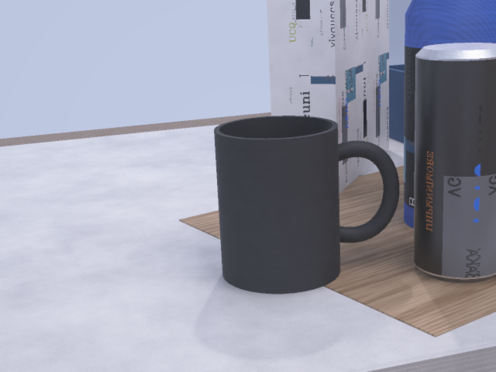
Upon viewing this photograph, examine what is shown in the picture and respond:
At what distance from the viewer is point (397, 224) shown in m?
0.559

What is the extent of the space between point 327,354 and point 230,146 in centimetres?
13.0

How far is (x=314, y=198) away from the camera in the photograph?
0.437m

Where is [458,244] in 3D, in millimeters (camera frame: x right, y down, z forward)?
(120, 33, 440)

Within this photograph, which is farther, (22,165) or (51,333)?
(22,165)

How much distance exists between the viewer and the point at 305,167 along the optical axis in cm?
43.0

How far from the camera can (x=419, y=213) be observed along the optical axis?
45.4 centimetres

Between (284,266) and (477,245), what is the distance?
11.0 cm

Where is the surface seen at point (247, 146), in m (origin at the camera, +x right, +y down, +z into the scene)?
(0.000, -0.022, 0.428)

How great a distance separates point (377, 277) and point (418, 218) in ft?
0.141

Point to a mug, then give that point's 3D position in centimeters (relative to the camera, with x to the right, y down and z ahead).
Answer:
(289,201), at (2.3, 0.9, 43.2)

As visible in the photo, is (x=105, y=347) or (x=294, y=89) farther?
(x=294, y=89)

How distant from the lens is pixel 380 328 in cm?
39.9

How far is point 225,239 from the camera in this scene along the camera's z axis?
46.0cm

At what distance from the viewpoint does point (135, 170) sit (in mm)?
762

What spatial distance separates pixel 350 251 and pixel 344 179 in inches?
5.95

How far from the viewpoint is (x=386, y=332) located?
39.4 centimetres

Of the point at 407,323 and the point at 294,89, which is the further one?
the point at 294,89
